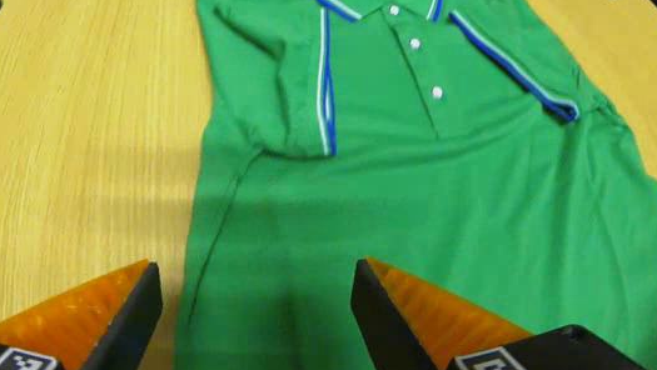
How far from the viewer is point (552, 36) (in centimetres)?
32.1

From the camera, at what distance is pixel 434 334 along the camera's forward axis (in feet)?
0.350

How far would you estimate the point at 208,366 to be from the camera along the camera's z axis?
17.8 cm

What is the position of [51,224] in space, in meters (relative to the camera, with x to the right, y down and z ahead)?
(-0.162, 0.035, 0.198)

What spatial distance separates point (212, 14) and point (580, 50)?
36.5cm

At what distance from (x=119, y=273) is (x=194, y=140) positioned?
0.131 m

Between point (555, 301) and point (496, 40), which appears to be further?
point (496, 40)

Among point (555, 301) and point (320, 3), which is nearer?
point (555, 301)

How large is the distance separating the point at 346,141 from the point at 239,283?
0.380 feet

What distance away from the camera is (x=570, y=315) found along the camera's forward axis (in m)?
0.212

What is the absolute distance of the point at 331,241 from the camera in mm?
218

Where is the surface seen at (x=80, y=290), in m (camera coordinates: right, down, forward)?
(-0.080, 0.045, 0.113)

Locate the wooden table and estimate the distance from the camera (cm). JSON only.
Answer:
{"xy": [18, 130], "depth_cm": 22.1}

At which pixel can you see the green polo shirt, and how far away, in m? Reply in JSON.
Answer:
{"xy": [419, 179], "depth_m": 0.243}

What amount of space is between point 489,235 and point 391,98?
125 mm

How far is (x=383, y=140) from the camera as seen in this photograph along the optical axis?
25.3 cm

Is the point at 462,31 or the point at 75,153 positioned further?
the point at 462,31

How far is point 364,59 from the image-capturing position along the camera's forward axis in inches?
11.31

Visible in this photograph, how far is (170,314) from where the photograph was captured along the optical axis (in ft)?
0.626
